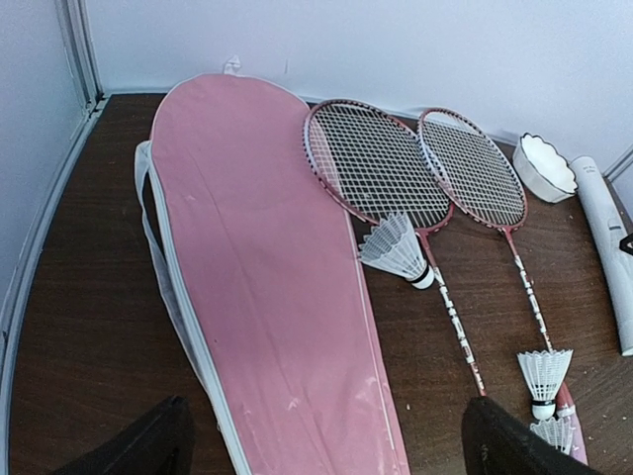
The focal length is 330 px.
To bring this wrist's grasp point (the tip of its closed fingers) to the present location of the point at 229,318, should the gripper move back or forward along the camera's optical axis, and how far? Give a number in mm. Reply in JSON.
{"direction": "forward", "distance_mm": 173}

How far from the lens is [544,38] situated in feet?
1.27

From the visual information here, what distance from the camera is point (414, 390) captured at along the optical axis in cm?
28.2

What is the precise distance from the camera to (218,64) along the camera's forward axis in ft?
1.38

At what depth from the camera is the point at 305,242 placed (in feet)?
1.06

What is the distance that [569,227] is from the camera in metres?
0.48

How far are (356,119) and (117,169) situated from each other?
32.5cm

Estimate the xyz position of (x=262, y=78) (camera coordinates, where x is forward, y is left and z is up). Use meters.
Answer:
(0.450, 0.094, 0.254)

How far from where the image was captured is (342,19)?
1.246ft

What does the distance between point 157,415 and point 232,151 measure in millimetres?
332

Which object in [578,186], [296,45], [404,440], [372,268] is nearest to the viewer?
[404,440]

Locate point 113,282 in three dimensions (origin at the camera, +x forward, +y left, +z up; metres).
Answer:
(0.267, 0.198, -0.032)

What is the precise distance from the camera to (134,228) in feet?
0.98

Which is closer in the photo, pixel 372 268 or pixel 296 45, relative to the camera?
pixel 372 268

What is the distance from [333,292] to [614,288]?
18.65 inches

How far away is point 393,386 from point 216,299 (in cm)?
17.5

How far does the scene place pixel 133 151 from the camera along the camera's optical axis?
349 mm

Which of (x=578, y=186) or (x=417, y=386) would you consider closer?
(x=417, y=386)

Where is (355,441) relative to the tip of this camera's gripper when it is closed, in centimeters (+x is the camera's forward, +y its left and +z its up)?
(14.9, -2.4, -10.7)

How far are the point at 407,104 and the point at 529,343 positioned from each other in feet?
1.35

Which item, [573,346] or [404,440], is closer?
[404,440]

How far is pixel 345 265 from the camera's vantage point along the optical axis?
12.59 inches

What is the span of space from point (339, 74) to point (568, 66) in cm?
42.3

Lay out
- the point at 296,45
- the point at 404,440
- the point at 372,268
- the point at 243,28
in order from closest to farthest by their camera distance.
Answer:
the point at 404,440 < the point at 372,268 < the point at 243,28 < the point at 296,45

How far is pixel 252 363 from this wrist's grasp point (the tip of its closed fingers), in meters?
0.18

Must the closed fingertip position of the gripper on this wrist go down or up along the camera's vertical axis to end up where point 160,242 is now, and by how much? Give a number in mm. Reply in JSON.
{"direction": "up", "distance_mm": 58}

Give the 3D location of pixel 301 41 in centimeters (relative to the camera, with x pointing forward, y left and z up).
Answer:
(40.4, 3.4, 29.0)
